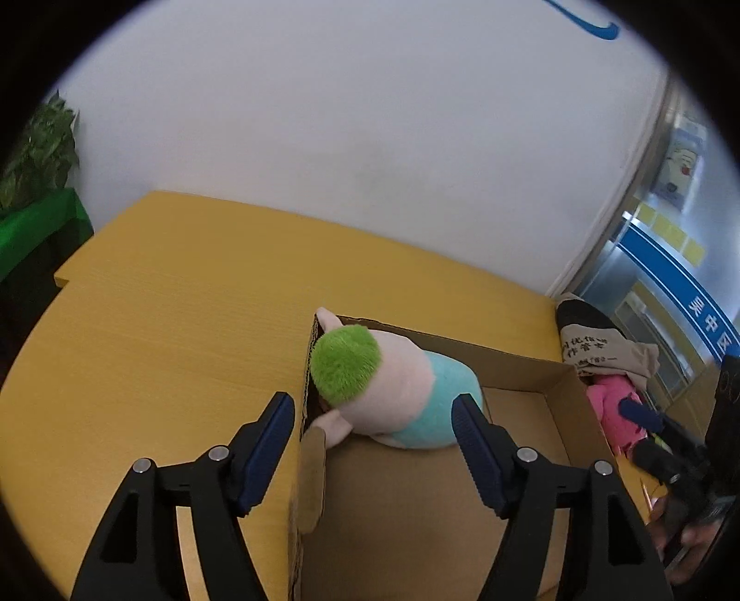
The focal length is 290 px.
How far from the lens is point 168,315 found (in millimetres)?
298

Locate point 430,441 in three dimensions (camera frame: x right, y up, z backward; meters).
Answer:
(0.058, -0.120, -0.257)

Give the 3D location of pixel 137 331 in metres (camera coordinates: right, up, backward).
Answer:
(-0.285, -0.014, -0.260)

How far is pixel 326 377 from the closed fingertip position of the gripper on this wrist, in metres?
0.09

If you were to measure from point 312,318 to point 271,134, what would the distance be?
47.8 centimetres

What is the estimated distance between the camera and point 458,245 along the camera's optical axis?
31.17 inches

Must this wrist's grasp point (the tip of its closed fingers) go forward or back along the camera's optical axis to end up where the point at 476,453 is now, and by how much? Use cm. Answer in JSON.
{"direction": "back", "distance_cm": 4.4}

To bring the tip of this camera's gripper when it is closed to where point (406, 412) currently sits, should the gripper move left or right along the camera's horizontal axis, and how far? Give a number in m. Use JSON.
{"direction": "right", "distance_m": 0.030}

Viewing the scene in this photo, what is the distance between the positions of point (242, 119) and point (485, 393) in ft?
2.47

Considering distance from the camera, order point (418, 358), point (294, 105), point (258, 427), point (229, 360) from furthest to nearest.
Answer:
1. point (294, 105)
2. point (229, 360)
3. point (418, 358)
4. point (258, 427)

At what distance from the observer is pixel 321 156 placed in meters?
0.59

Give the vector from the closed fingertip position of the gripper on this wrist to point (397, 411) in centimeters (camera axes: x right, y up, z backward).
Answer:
(2.2, -4.1, -9.5)

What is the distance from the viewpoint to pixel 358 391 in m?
0.21

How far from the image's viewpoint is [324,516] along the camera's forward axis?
20.4 cm

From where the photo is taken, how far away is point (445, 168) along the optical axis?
628mm

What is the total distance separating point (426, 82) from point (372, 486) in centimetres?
75.1

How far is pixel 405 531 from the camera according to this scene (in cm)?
21.4

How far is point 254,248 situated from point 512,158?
0.68 meters

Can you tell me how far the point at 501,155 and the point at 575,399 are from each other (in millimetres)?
610

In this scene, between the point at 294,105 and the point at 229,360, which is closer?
the point at 229,360

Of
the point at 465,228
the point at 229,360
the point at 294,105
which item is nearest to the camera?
the point at 229,360

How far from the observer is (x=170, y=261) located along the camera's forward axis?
36.5 cm

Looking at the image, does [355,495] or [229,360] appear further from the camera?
[229,360]

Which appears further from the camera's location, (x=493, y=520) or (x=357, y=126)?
(x=357, y=126)

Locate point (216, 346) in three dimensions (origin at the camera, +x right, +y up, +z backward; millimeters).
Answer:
(-182, -31, -299)

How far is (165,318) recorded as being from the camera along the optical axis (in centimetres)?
29.3

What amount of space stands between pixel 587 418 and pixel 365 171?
2.290ft
